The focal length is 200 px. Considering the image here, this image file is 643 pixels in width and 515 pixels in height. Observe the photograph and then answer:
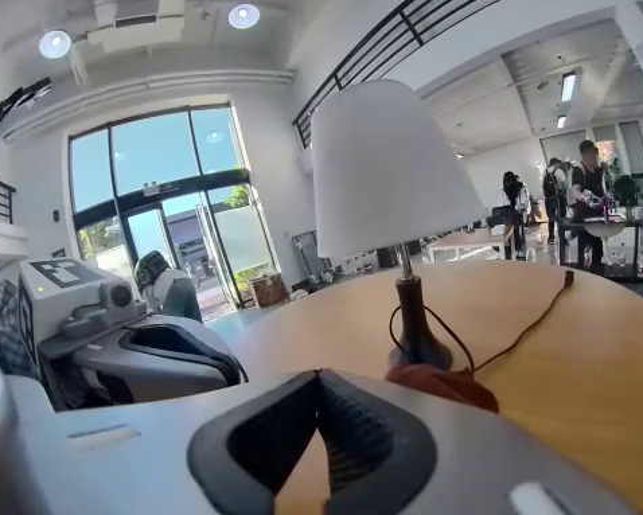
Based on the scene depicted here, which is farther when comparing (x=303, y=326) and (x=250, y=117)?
(x=250, y=117)

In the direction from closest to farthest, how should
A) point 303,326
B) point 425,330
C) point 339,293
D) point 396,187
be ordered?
point 396,187, point 425,330, point 303,326, point 339,293

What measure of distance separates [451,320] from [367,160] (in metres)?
0.334

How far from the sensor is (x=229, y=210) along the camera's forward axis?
3.680 metres

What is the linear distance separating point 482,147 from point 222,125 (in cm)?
627.1

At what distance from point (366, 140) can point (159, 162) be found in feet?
14.747

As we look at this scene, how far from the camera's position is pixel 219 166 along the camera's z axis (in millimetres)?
3587

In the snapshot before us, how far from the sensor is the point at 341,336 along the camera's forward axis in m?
0.408

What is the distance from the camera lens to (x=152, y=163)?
9.672 ft

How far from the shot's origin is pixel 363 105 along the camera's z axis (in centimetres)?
16.4

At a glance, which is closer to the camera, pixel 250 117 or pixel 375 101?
pixel 375 101

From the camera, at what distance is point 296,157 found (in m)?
4.068

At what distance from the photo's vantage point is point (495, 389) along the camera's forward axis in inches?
6.44

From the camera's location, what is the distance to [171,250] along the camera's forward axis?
10.163 feet

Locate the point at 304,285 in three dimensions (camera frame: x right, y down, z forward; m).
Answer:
(-0.328, 0.545, 3.883)

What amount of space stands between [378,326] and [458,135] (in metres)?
5.139

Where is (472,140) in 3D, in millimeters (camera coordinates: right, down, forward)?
(3592, -2864, 3874)

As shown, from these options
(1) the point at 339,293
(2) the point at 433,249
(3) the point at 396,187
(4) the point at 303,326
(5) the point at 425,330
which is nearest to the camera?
(3) the point at 396,187

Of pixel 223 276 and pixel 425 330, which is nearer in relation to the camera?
pixel 425 330

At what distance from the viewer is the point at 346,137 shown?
17.2cm

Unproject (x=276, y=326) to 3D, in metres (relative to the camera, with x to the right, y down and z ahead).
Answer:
(-0.135, 0.203, 0.574)

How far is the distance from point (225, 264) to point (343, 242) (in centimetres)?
382.6

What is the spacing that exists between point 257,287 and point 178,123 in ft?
12.006
